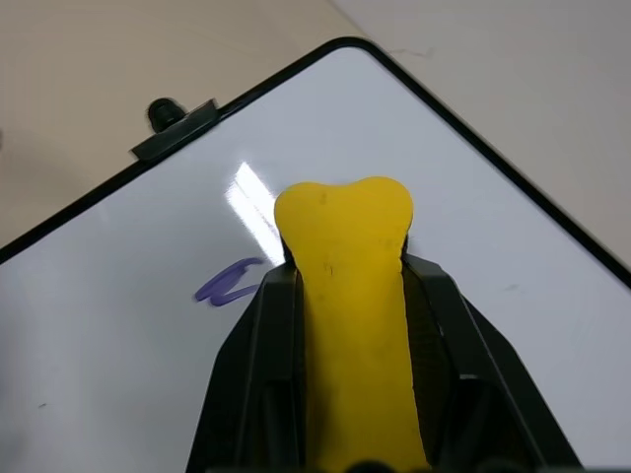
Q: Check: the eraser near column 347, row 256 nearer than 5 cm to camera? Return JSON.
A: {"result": false}
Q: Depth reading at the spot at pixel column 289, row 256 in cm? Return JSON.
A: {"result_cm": 10.1}
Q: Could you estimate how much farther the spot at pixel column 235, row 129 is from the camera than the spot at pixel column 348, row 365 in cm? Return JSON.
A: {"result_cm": 4.7}
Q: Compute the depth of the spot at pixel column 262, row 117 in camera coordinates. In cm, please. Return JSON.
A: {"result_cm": 13.6}
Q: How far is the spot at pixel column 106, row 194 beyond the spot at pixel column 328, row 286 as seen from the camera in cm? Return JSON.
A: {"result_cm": 3.5}
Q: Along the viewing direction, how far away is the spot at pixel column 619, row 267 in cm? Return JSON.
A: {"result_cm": 11.0}
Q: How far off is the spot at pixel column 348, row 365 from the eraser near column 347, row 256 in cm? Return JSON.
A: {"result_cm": 2.5}
